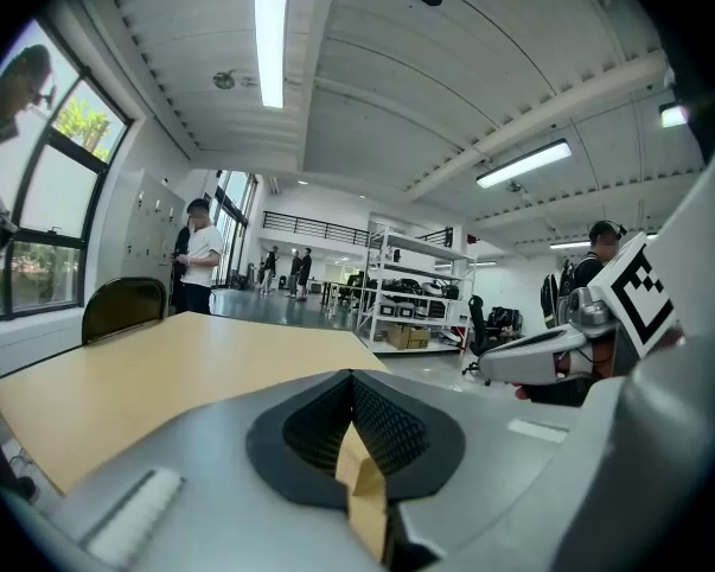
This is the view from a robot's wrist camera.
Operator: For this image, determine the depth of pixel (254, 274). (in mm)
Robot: 4692 millimeters
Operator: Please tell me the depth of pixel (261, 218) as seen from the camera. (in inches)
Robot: 173.3 inches
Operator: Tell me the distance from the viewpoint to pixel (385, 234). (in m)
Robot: 2.333 meters
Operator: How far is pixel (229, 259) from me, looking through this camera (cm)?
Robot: 433.4 centimeters
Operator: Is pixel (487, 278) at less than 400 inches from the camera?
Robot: yes
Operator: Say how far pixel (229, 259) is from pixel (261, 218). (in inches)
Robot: 57.3 inches
